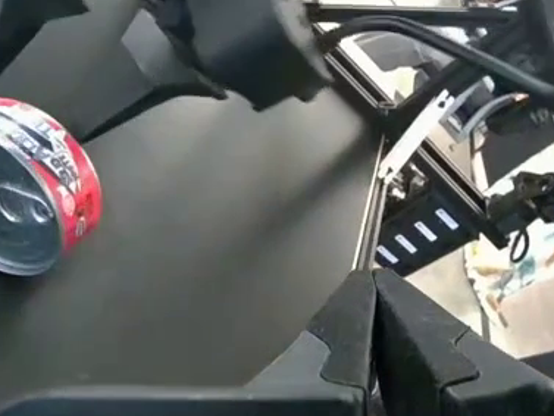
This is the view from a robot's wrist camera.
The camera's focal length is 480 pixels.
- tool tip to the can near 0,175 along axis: 12.8 centimeters
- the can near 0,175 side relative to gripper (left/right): left
